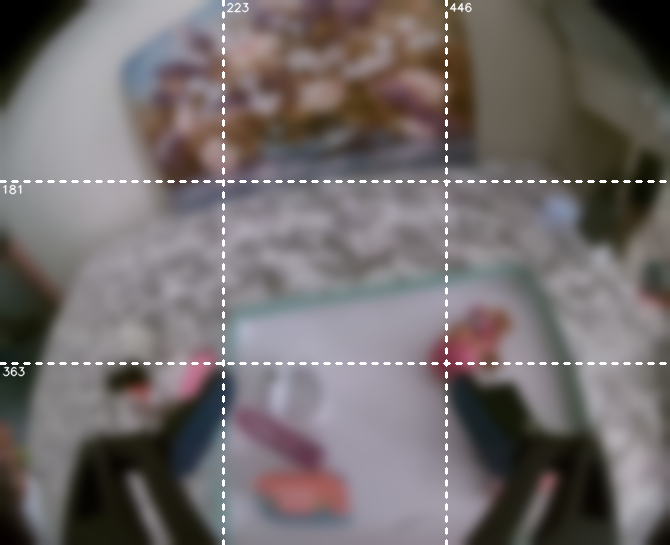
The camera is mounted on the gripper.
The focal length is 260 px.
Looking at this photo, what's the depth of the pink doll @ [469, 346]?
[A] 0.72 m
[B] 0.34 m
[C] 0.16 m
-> [C]
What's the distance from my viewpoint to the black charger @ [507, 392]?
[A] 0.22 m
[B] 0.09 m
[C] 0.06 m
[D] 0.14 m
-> [D]
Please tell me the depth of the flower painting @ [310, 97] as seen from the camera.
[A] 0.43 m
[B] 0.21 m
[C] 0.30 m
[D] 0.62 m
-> [C]
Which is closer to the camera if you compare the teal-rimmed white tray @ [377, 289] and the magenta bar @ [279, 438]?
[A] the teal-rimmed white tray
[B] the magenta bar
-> [B]
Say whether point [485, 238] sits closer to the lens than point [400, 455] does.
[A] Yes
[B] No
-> [B]
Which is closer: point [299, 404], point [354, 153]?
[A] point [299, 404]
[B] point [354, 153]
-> [A]
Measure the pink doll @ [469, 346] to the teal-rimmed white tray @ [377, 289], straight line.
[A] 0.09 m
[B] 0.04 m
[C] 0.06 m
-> [A]
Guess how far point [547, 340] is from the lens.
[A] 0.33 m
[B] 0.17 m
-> [B]
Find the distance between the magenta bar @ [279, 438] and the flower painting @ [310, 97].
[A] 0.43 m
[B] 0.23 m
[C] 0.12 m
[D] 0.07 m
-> [A]
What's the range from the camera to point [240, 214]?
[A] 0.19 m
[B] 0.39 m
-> [B]
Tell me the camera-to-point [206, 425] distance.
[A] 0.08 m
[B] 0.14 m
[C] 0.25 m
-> [A]
